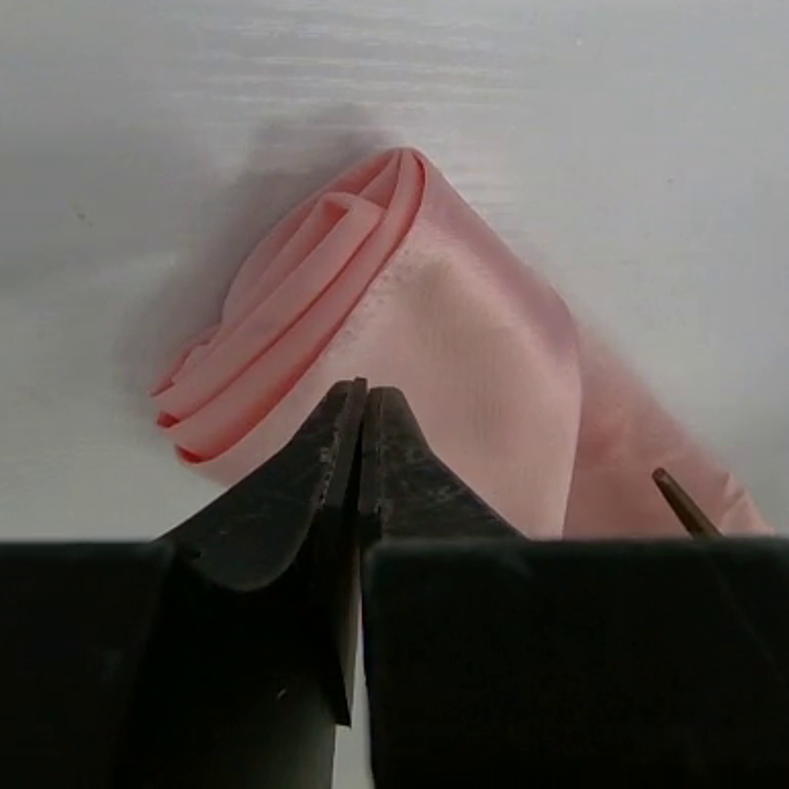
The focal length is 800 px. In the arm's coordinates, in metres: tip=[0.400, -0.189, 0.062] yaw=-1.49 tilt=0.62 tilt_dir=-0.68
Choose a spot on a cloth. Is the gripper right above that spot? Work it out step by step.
Cloth: pixel (446, 319)
Spot straight below the gripper: (333, 357)
Error right in the picture ≈ 0.027 m
Error up in the picture ≈ 0.001 m
Picture right, in the arm's axes = (cos(yaw), sin(yaw)) = (cos(-1.49), sin(-1.49)) = (0.081, -0.997)
Picture up, in the arm's axes = (-sin(yaw), cos(yaw)) = (0.997, 0.081)
Move = error right × picture right + error up × picture up = 0.027 × (0.081, -0.997) + 0.001 × (0.997, 0.081) = (0.003, -0.027) m
Target = tip + move = (0.400, -0.189) + (0.003, -0.027) = (0.403, -0.216) m
Distance to move = √(0.003² + (-0.027)²) = 0.027 m
Lined up (within 0.02 m)? 0.027 ≥ 0.02, so no
